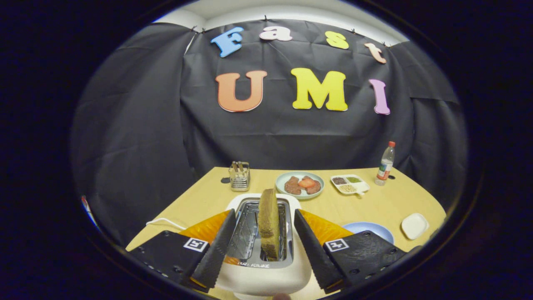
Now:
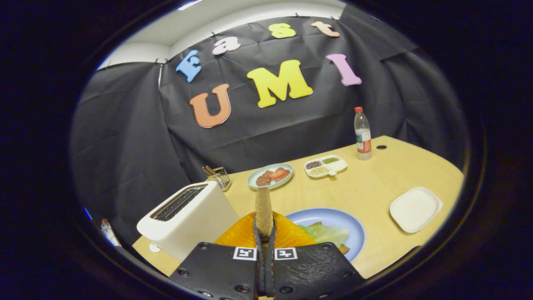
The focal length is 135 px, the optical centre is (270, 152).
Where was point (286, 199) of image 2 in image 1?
[323, 211]
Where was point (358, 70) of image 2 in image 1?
[390, 101]
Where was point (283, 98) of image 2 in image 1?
[319, 106]
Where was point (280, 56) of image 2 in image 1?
[329, 64]
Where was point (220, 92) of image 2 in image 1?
[255, 78]
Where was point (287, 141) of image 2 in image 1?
[309, 148]
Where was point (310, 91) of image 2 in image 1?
[345, 108]
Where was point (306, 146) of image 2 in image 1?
[324, 158]
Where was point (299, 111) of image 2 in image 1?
[329, 123]
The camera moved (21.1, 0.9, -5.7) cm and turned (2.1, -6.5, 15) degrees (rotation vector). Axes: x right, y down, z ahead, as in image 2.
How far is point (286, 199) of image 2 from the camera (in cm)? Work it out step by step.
Same point in image 1: (323, 211)
Lens distortion: too large to triangulate
Depth by eye ≈ 38.7 cm
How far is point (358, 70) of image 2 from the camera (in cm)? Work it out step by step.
Same point in image 1: (390, 101)
Lens distortion: too large to triangulate
Depth by eye ≈ 60.1 cm
